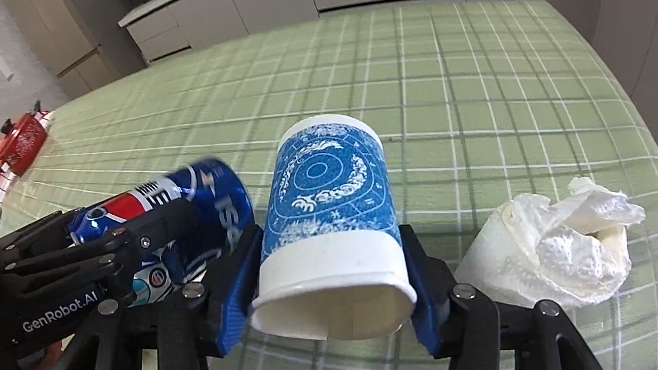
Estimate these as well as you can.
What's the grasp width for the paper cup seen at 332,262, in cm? 4.6 cm
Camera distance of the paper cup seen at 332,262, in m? 0.079 m
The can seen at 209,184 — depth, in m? 0.165 m
